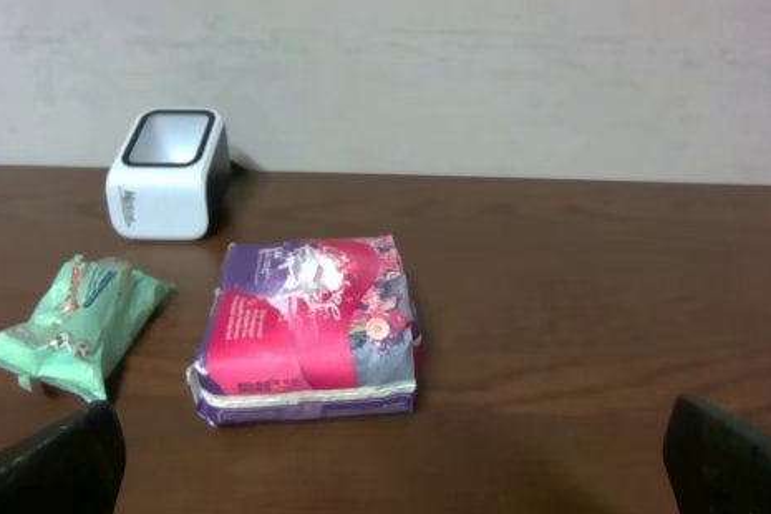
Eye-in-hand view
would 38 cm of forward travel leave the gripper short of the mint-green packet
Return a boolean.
false
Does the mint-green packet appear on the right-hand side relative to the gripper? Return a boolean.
false
